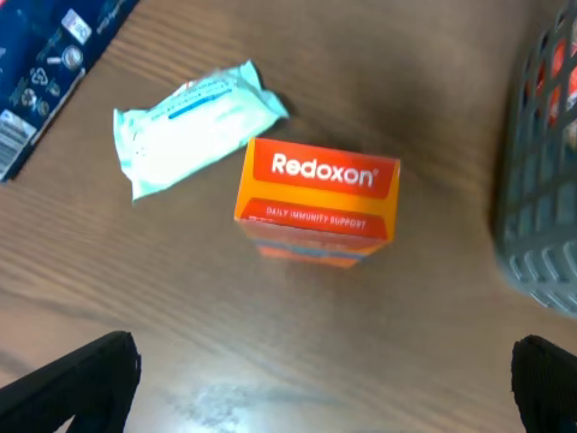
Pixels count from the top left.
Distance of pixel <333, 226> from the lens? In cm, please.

16.4 cm or so.

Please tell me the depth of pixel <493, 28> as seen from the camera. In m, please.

Pixel <493, 28> sits about 0.346 m away.

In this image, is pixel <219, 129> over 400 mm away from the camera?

no

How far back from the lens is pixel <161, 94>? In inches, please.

About 13.3 in.

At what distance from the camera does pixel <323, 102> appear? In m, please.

It's 0.332 m away.

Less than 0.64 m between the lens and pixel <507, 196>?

yes

